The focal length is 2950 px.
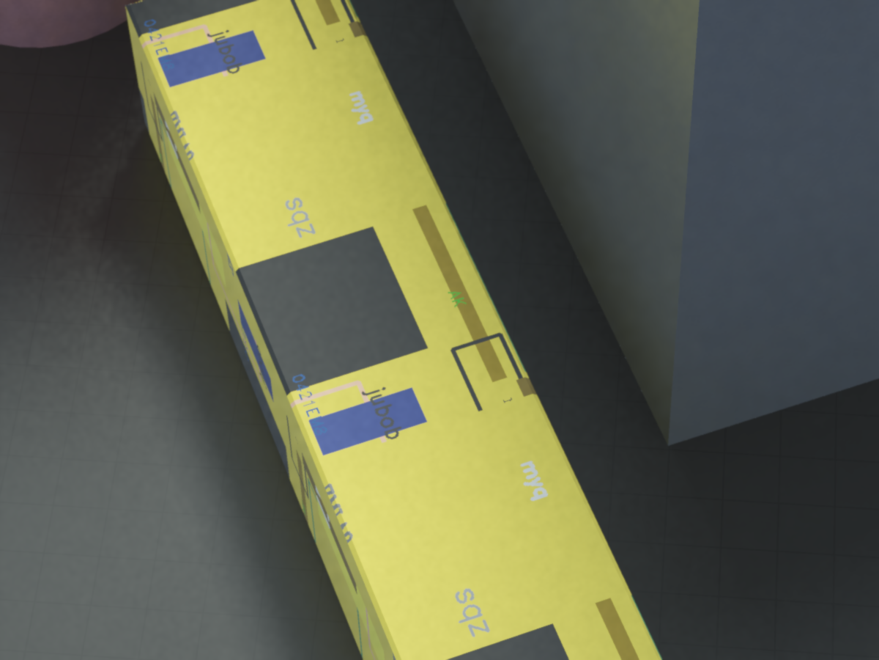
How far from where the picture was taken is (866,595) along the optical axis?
57.0 centimetres

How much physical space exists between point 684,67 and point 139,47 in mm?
150

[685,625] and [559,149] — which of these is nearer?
[685,625]

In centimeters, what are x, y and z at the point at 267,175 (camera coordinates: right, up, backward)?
(-3.4, 3.0, -58.3)

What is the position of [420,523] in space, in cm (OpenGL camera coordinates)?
(-0.3, -3.5, -53.6)

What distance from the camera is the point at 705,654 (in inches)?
22.20

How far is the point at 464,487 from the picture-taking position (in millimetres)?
540

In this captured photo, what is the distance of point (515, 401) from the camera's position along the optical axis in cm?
55.1

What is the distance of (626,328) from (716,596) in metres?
0.059

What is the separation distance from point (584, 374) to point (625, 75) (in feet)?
0.274

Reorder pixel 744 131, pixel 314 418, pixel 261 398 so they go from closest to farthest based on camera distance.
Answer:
pixel 744 131 → pixel 314 418 → pixel 261 398

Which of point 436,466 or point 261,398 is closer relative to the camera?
point 436,466

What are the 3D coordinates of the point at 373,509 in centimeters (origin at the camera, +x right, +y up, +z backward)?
(-1.2, -3.3, -53.8)

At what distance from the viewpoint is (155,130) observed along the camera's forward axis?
62.7cm

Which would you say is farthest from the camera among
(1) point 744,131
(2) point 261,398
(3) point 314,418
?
(2) point 261,398

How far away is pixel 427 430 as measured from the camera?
0.547 meters

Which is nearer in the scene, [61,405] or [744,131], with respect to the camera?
[744,131]

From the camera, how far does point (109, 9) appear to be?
0.652 meters

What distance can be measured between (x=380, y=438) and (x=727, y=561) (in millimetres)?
77

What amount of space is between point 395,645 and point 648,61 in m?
0.112

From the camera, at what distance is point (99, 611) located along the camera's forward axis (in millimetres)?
573

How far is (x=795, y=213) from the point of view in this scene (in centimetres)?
54.1

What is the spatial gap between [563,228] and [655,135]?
92 mm
